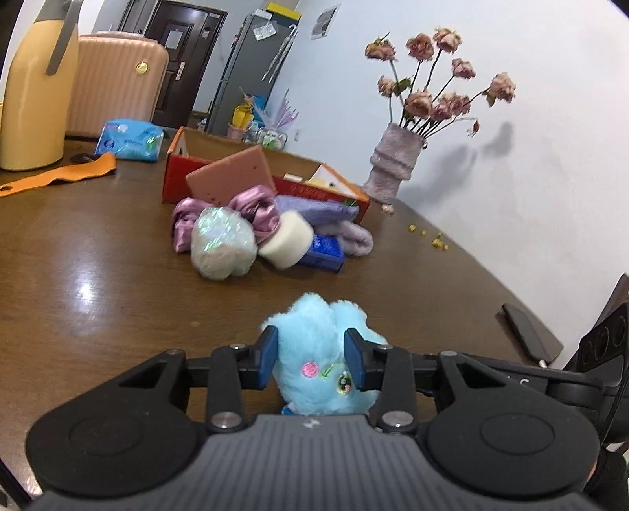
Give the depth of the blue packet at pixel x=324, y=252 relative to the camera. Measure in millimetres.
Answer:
360 millimetres
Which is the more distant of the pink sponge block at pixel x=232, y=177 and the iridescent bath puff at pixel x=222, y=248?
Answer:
The pink sponge block
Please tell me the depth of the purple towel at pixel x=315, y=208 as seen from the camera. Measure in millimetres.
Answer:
365 millimetres
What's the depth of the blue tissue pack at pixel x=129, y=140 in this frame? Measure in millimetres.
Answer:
430 millimetres
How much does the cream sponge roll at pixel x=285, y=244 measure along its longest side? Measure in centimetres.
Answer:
6.0 centimetres
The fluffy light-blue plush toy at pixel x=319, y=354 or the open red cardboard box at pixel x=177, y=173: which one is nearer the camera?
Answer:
The fluffy light-blue plush toy
